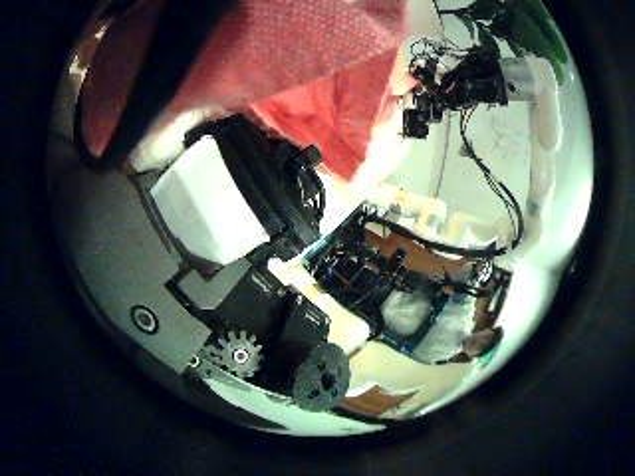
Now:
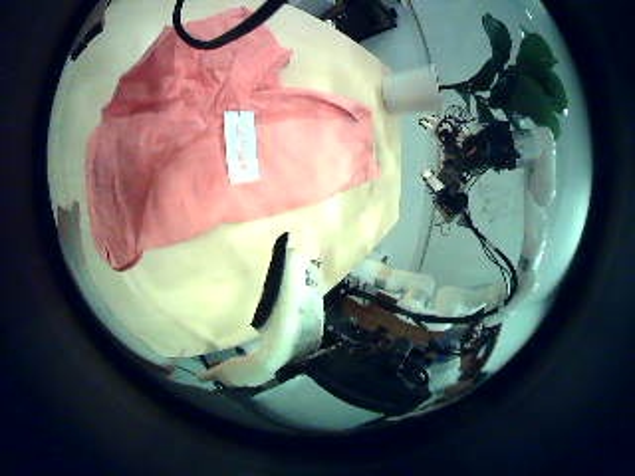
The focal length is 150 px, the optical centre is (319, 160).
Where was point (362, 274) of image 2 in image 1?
[378, 199]
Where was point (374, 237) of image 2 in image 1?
[386, 163]
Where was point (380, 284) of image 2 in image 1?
[396, 209]
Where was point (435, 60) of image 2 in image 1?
out of view
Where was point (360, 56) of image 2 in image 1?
out of view
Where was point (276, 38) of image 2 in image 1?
out of view
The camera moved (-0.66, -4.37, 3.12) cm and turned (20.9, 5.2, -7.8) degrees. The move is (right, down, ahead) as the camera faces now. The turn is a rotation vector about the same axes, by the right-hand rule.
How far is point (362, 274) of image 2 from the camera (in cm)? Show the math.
Same point in image 1: (378, 199)
Lens distortion: too large to triangulate
Depth ≈ 45.9 cm
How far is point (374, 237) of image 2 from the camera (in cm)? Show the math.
Same point in image 1: (386, 163)
Lens distortion: too large to triangulate
Depth ≈ 53.0 cm
